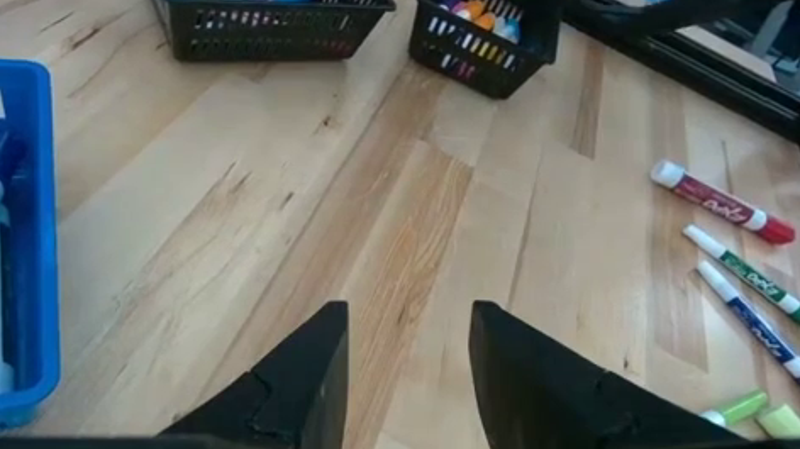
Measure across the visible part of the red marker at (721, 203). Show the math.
Physical size ≈ 12.1 cm
Edges: (655, 168), (791, 240)
Apparent size = sqrt((791 - 655)^2 + (240 - 168)^2) = 154 px
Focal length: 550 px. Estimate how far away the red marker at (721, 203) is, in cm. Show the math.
Distance = focal length * physical size / apparent size = 550 * 12.1 / 154 = 43.2 cm
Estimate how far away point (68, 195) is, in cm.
26.6
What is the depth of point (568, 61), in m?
0.520
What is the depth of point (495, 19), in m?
0.487
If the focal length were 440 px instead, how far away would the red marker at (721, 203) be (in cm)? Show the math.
Distance = focal length * physical size / apparent size = 440 * 12.1 / 154 = 34.6 cm
